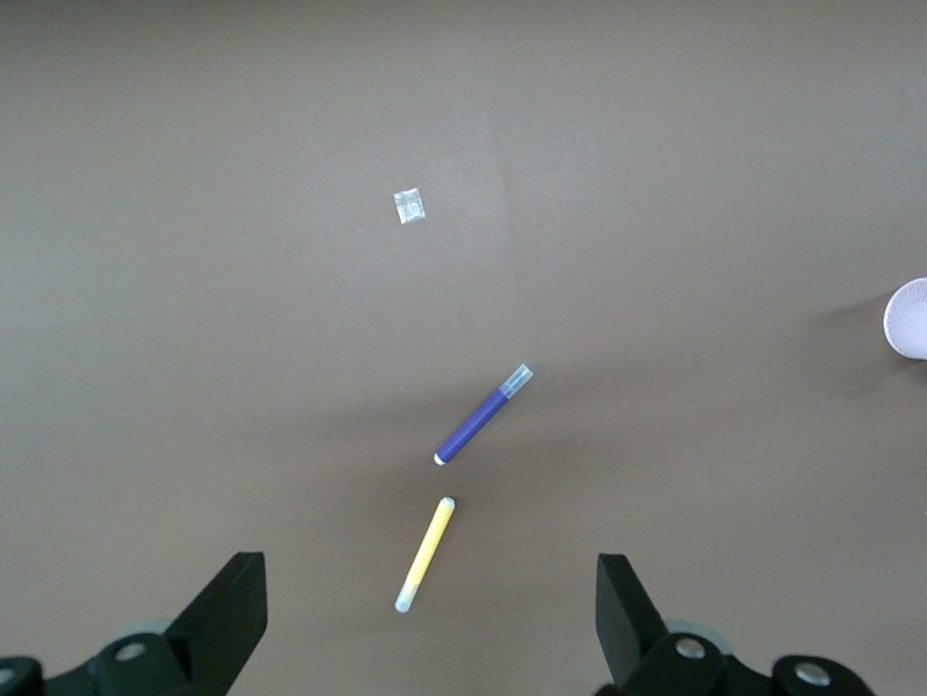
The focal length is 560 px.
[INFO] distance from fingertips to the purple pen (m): 0.40
